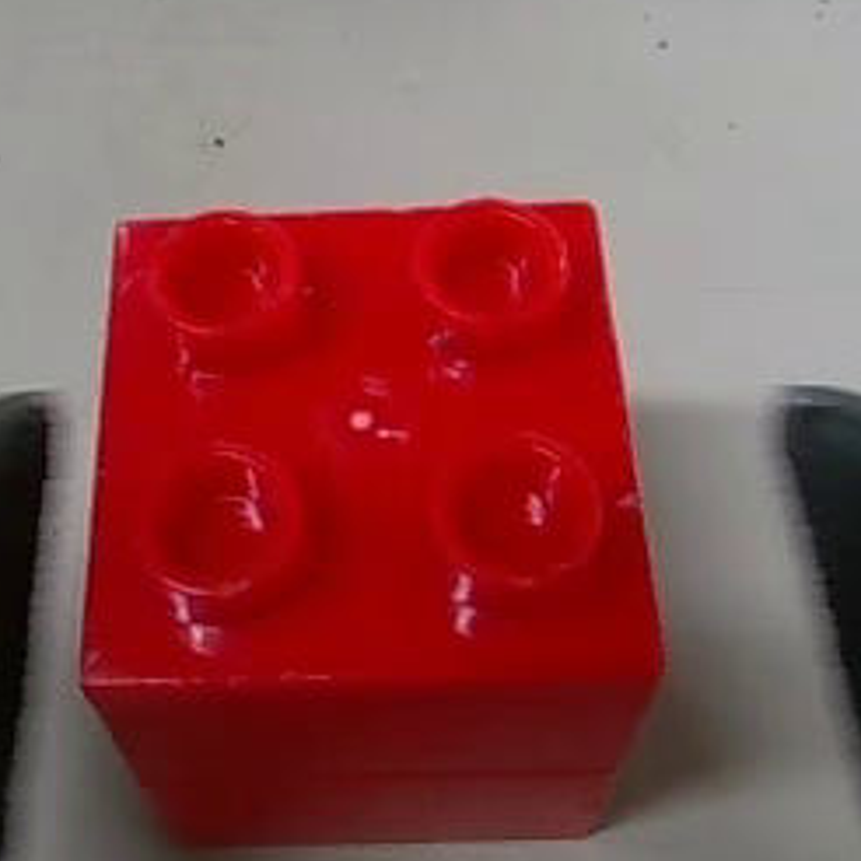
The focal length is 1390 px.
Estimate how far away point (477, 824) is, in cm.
9.9
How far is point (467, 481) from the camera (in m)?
0.08
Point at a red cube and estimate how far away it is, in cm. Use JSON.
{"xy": [372, 600], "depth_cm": 8.3}
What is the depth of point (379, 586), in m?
0.08
